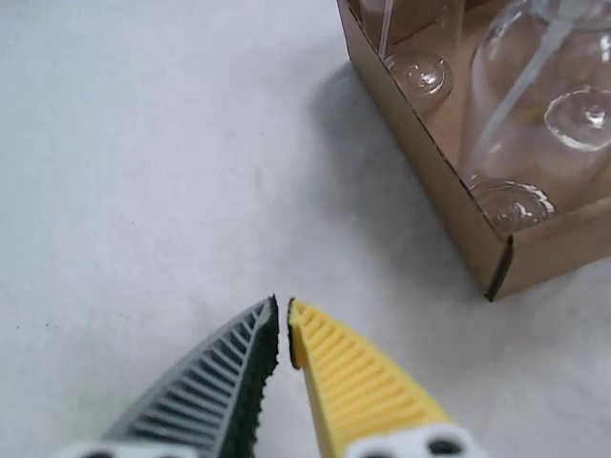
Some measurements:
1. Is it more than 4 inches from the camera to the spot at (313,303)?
Yes
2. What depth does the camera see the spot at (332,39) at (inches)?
10.0 inches
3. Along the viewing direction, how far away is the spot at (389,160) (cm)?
21.1 centimetres
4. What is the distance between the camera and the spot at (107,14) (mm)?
311 millimetres
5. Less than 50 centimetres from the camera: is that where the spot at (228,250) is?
Yes
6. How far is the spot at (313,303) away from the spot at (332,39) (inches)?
6.3 inches
